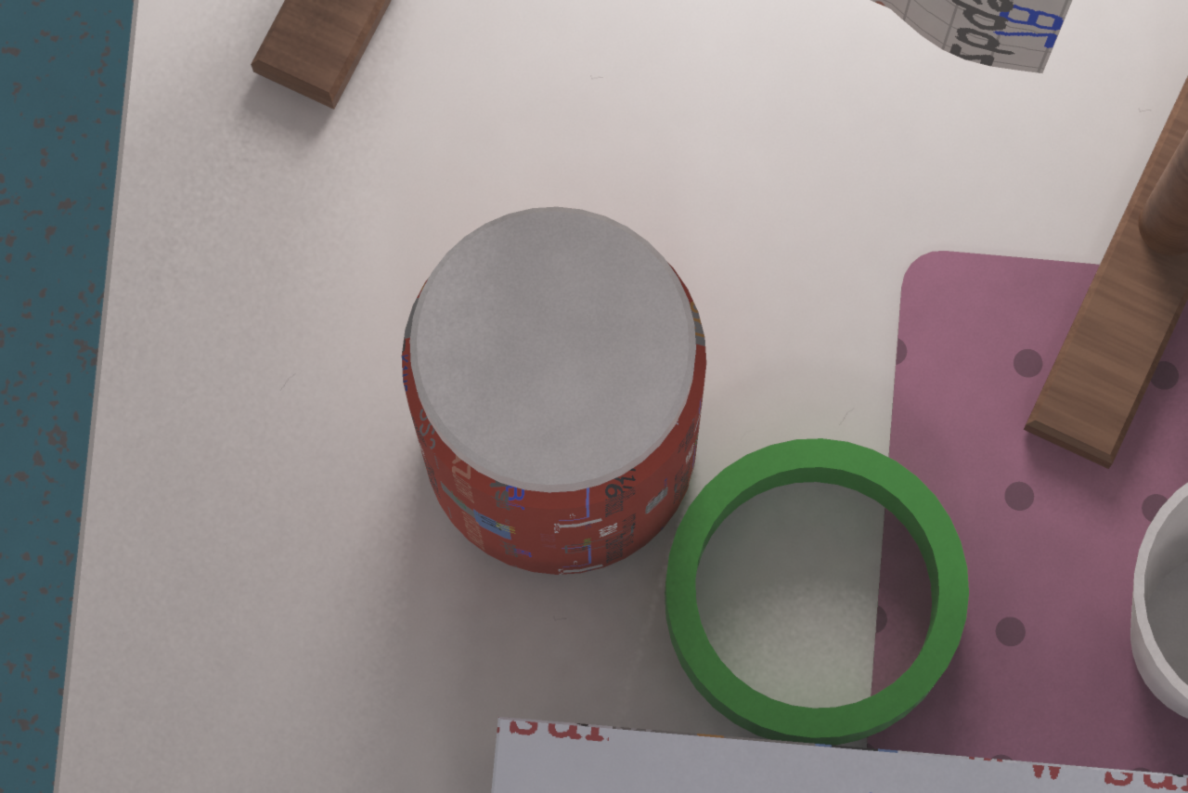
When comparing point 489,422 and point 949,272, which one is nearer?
point 489,422

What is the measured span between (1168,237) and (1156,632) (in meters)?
0.12

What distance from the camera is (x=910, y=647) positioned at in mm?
1025

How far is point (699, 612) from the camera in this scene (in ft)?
3.38

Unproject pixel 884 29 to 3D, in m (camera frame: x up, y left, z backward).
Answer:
(0.122, -0.096, -1.073)

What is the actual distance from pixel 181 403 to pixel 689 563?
0.575ft

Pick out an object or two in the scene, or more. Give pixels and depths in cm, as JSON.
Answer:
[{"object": "jar", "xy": [556, 388], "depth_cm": 90.7}]

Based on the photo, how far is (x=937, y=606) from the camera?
3.293 feet

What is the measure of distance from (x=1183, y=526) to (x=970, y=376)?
97mm

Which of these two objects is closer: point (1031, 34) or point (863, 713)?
point (1031, 34)

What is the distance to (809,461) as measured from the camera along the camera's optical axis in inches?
39.92

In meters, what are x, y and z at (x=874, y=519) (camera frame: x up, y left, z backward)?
(-0.040, -0.090, -1.037)

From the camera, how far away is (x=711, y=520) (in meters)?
1.01

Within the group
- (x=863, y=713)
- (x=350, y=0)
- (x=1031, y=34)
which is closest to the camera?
(x=1031, y=34)

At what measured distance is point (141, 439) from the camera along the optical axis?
1044 mm

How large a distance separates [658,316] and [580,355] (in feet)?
0.08

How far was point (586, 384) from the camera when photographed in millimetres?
907

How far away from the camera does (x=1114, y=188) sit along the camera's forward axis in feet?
3.48
